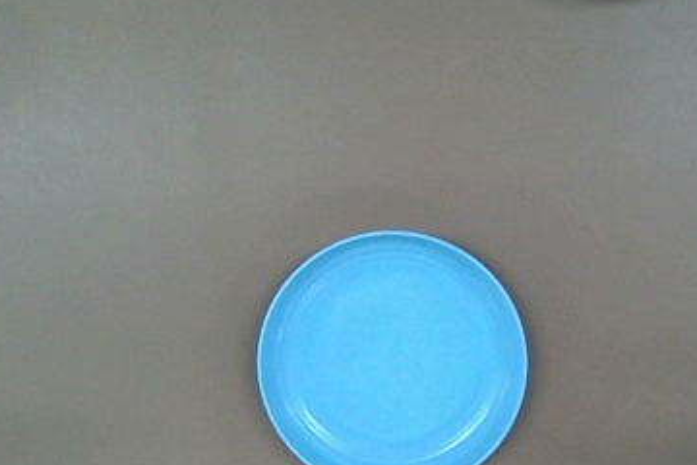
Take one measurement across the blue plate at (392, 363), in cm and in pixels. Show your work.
Real size ≈ 20.0 cm
Opposite edges: (256, 363), (529, 363)
Size in pixels = 529 - 256 = 273 px
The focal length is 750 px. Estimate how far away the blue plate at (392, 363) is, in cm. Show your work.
Distance from the camera = focal length · real size / size in pixels = 750 · 20.0 / 273 = 54.9 cm
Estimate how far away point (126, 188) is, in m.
0.554
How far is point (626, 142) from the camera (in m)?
0.547
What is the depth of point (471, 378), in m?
0.564
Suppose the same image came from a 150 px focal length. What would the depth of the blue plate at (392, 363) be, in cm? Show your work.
Distance from the camera = focal length · real size / size in pixels = 150 · 20.0 / 273 = 11.0 cm
